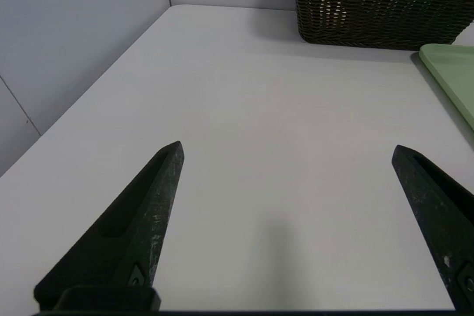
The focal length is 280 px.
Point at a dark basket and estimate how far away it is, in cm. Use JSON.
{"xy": [395, 24], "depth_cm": 40.5}
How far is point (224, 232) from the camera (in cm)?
19.9
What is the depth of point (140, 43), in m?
0.422
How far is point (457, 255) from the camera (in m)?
0.081
